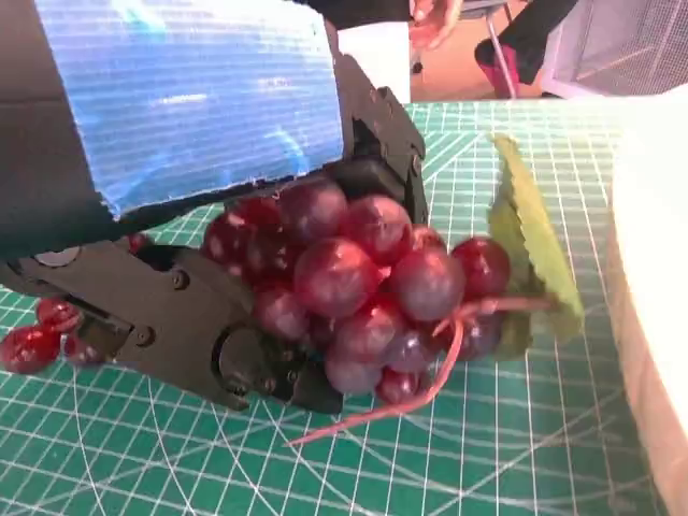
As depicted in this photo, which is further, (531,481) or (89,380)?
(89,380)

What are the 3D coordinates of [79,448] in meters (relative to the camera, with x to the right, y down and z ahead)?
(-0.087, 0.062, 0.138)

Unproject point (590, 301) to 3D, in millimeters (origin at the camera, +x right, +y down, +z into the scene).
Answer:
(92, 15, 156)

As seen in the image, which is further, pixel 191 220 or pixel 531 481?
pixel 191 220

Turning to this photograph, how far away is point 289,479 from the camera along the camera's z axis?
0.123m

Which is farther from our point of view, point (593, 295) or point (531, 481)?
point (593, 295)

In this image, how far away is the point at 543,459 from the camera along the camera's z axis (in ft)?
0.388

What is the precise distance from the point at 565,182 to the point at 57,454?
242 millimetres

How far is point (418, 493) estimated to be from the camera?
4.56 inches

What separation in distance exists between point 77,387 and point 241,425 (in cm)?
6.9

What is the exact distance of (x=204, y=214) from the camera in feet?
0.753

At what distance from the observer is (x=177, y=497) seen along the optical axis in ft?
0.404

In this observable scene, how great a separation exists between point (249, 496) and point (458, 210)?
0.149 metres

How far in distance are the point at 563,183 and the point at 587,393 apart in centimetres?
11.8

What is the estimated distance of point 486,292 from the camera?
0.386ft

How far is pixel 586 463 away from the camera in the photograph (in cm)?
11.6

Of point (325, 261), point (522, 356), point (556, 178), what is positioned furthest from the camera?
point (556, 178)

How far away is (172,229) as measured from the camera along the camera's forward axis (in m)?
0.223

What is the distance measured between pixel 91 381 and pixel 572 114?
0.950 feet

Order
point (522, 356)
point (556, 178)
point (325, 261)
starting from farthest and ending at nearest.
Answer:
1. point (556, 178)
2. point (522, 356)
3. point (325, 261)

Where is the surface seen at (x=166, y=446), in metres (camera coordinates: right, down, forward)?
(-0.057, 0.060, 0.135)

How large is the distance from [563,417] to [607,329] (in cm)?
4.1

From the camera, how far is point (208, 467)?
12.8 cm
